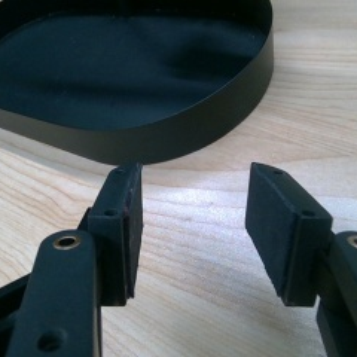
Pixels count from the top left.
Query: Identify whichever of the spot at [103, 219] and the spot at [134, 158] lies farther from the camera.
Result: The spot at [134, 158] is further.
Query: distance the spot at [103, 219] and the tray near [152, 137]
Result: Close to 9.3 cm.
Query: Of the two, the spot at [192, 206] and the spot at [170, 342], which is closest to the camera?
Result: The spot at [170, 342] is in front.
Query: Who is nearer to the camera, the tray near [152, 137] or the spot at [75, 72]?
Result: The tray near [152, 137] is nearer.
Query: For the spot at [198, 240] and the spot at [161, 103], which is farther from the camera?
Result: The spot at [161, 103] is the farther one.
